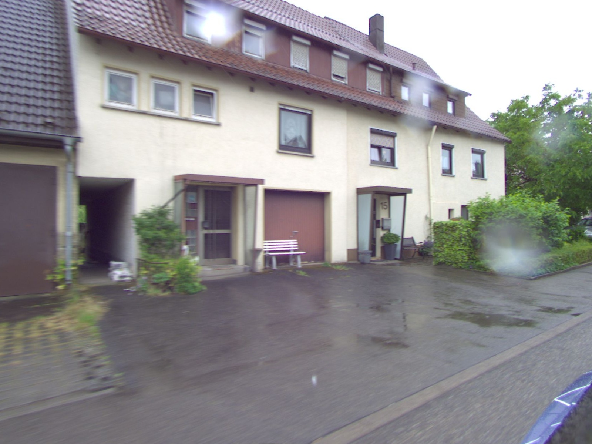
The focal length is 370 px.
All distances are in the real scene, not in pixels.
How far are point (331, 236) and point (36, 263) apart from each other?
311 inches

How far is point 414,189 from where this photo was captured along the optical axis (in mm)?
14187

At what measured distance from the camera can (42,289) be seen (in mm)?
7187

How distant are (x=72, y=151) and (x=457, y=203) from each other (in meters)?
14.1

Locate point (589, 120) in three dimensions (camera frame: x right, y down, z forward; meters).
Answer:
(15.63, -5.25, 20.70)

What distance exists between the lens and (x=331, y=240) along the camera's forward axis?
11.7 meters

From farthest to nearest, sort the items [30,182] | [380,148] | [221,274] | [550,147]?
1. [550,147]
2. [380,148]
3. [221,274]
4. [30,182]

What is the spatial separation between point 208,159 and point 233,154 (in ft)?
2.40

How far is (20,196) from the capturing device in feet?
22.9

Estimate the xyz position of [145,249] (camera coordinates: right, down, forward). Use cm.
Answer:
(-330, 58, 787)

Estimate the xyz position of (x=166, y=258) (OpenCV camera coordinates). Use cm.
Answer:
(-307, 82, 853)

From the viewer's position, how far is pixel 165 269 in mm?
7560

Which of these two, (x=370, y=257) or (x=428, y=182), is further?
(x=428, y=182)

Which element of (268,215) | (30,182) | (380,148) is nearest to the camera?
(30,182)

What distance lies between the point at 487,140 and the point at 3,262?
59.9 feet

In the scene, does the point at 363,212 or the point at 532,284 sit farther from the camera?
the point at 363,212

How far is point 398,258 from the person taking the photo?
12.9 metres

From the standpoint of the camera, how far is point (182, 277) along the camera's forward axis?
295 inches

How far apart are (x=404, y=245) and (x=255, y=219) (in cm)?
667

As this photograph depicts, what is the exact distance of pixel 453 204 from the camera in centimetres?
1542

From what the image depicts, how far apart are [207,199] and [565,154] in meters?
20.1

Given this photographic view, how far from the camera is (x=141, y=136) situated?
27.2 feet

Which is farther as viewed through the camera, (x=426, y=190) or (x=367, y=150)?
(x=426, y=190)
